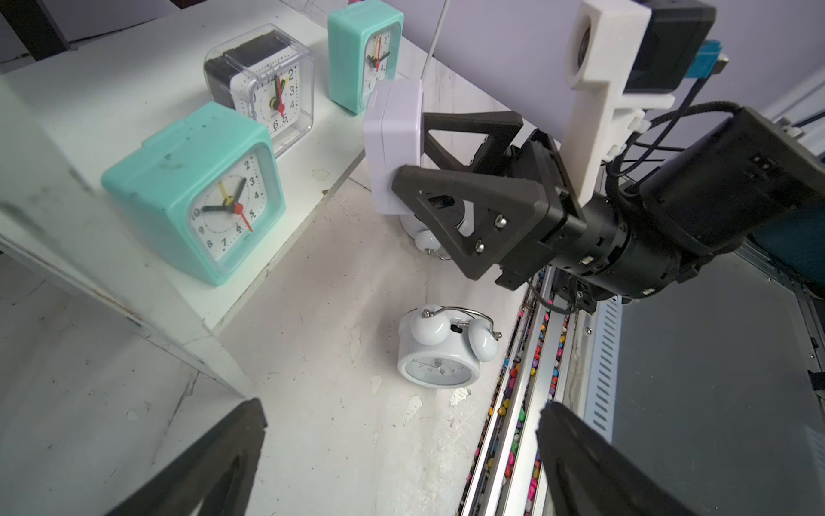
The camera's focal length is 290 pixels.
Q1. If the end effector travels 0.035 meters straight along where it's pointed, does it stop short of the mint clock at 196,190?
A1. yes

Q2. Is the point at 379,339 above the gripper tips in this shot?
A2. yes

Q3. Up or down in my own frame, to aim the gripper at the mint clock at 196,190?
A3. up

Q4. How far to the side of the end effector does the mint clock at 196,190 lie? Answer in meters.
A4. 0.082 meters to the left

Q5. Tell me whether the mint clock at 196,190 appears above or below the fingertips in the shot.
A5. above

